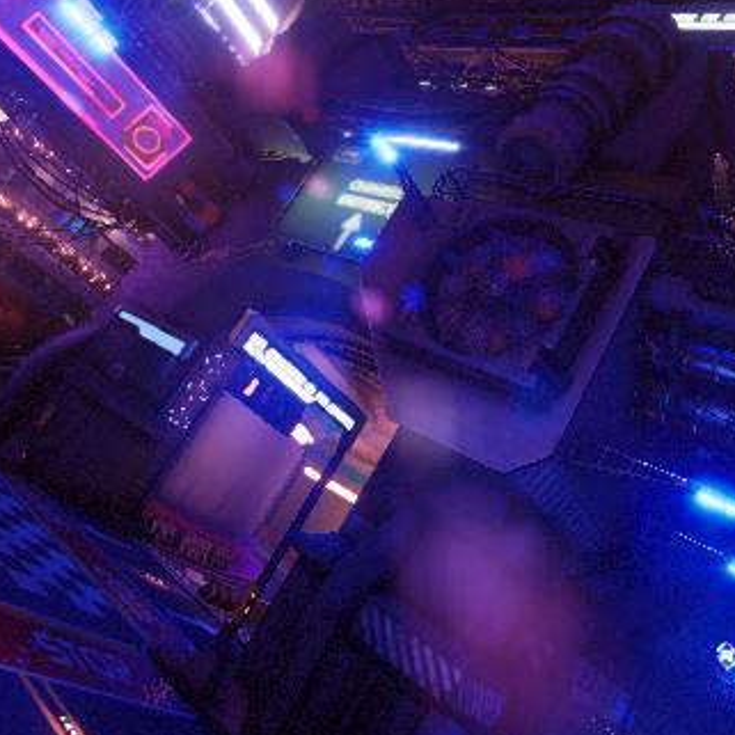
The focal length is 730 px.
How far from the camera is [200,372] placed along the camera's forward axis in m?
33.8

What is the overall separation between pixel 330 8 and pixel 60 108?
49911mm

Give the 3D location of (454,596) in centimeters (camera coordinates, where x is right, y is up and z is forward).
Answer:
(193, -500, 1799)

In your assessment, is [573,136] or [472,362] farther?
[573,136]

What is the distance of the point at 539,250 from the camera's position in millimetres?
16979

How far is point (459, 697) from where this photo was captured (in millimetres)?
16973

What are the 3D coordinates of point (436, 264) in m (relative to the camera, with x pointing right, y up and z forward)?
(1.66, 2.64, 17.97)

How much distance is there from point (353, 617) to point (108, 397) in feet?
49.6

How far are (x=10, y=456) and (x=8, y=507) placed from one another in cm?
604

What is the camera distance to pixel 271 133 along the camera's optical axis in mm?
28215

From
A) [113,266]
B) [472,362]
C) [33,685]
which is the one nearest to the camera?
[33,685]

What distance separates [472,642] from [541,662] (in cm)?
490

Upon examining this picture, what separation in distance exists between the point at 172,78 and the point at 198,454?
17.9 metres

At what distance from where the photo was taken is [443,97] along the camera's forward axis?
3434cm

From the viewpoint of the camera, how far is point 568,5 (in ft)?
169

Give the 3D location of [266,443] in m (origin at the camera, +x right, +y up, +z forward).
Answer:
(-5.56, -3.75, 40.93)

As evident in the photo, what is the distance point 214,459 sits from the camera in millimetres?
37433

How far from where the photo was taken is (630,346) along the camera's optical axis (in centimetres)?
1681

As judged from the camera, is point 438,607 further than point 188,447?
No

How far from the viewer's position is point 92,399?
30030 millimetres

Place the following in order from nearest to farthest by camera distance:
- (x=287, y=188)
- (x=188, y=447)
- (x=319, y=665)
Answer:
(x=319, y=665) < (x=287, y=188) < (x=188, y=447)

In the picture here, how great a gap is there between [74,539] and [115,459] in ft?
23.6
